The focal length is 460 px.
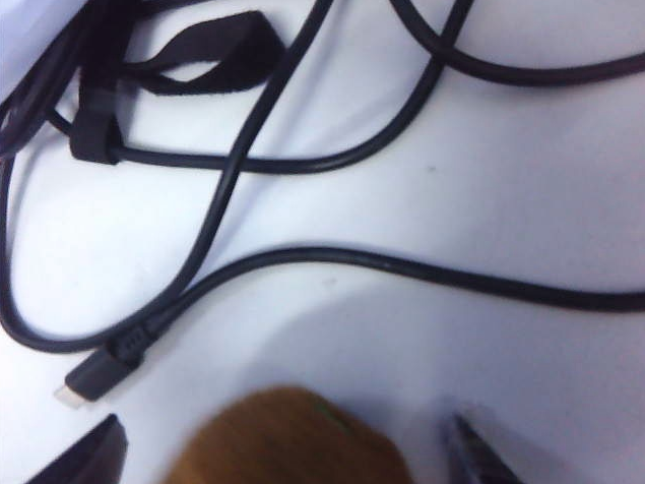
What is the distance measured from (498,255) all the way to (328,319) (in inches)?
1.66

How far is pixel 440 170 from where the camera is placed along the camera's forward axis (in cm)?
10.9

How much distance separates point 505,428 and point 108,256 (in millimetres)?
114

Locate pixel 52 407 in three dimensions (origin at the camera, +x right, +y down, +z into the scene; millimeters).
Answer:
(-79, 48, 137)

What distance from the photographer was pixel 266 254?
0.118 m

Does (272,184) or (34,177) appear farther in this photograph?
(34,177)

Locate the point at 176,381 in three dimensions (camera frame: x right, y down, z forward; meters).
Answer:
(-0.039, 0.037, 0.124)

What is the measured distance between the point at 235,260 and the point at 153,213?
0.031 m

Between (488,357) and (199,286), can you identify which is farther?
(199,286)

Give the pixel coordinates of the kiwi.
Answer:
(286, 444)

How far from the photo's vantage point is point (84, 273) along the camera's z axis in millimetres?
139

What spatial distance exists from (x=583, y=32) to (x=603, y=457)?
3.56 inches

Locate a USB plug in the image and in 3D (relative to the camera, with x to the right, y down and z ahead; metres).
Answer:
[99, 376], at (-0.060, 0.036, 0.125)

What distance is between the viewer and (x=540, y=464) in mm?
95

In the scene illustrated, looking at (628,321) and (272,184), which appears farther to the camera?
(272,184)

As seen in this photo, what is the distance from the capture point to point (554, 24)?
4.13 inches

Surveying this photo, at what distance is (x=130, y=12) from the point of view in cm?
14.1

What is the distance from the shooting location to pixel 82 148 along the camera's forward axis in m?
0.139

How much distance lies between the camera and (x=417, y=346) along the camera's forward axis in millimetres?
106
